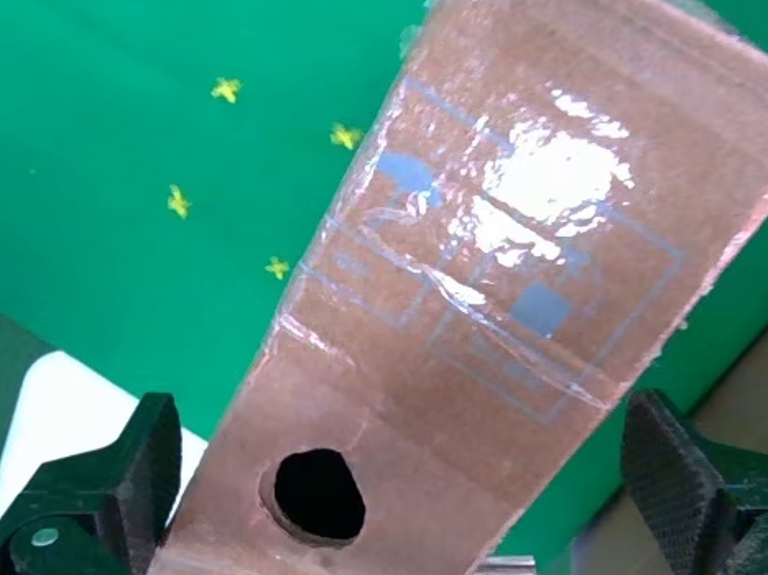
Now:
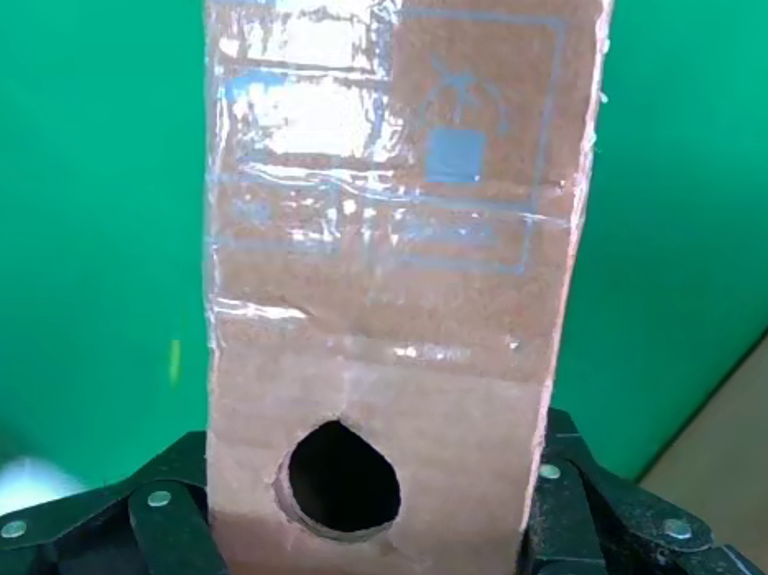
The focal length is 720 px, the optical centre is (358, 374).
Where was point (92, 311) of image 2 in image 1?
[64, 117]
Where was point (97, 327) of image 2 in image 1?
[74, 139]
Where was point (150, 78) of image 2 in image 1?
out of view
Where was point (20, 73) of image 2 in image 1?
out of view
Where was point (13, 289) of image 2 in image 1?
out of view
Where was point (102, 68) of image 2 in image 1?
out of view
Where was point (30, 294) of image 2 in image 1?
out of view
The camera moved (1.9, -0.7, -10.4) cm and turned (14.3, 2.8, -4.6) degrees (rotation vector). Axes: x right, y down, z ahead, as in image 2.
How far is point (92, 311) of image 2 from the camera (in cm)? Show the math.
In image 1: (64, 117)
Lens distortion: small
Corrected for the turn = (64, 117) rotated by (-14.3, -2.8, 4.6) degrees = (55, 281)
Shift in x = 55 - 92 = -37 px
Pixels from centre = 55 - 358 = -303 px
Depth = (focal length * move right - pixels from centre * move ahead) / shift = (720 * 1.9 - (-303) * (-10.4)) / (-37) = (1368 - 3151.2) / (-37) = -1783.2 / (-37) = 48.2 cm
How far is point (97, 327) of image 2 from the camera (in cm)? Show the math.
In image 1: (74, 139)
Lens distortion: small
Corrected for the turn = (74, 139) rotated by (-14.3, -2.8, 4.6) degrees = (61, 301)
Shift in x = 61 - 97 = -36 px
Pixels from centre = 61 - 358 = -297 px
Depth = (focal length * move right - pixels from centre * move ahead) / shift = (720 * 1.9 - (-297) * (-10.4)) / (-36) = (1368 - 3088.8) / (-36) = -1720.8 / (-36) = 47.8 cm
